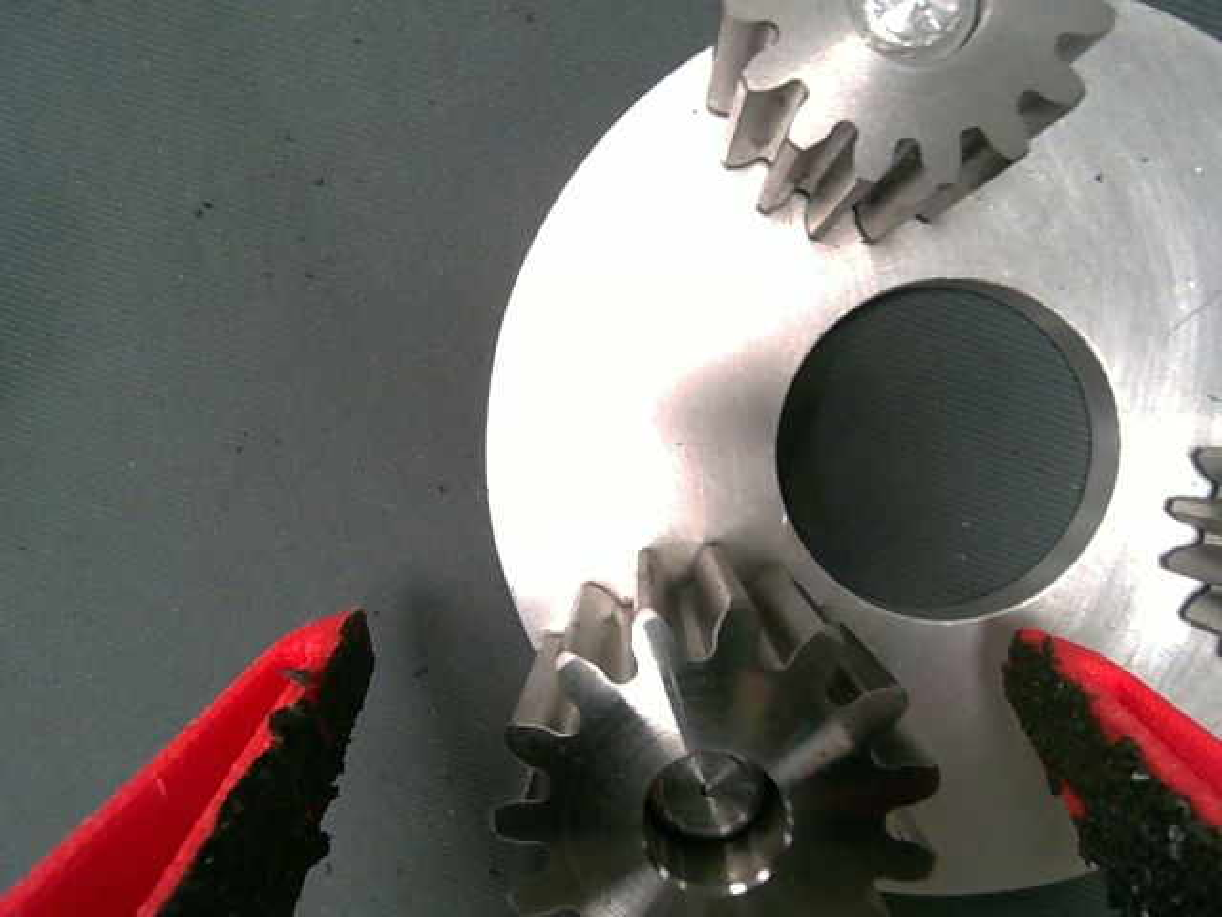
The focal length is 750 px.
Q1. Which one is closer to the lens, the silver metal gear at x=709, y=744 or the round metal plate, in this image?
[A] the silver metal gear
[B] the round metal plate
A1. [A]

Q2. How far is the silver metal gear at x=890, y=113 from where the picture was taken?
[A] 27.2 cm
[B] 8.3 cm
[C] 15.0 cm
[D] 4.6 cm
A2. [B]

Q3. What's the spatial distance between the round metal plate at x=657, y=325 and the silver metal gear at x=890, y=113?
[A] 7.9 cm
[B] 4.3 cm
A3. [B]

